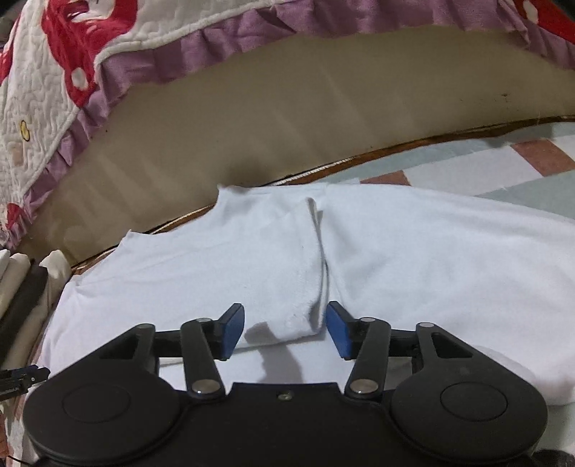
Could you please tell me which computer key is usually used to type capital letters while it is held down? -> The Shift key
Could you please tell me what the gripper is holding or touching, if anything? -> A pale, whitish cloth
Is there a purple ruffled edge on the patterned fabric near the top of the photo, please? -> Yes, the patterned fabric has a purple ruffled edge.
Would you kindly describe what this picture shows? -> A black two-fingered gripper with blue tips is at a pale cloth spread over a surface, with a beige upright surface behind it and a red-and-white patterned fabric with a purple ruffle hanging at the top.
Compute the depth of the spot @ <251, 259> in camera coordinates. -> about 23.3cm
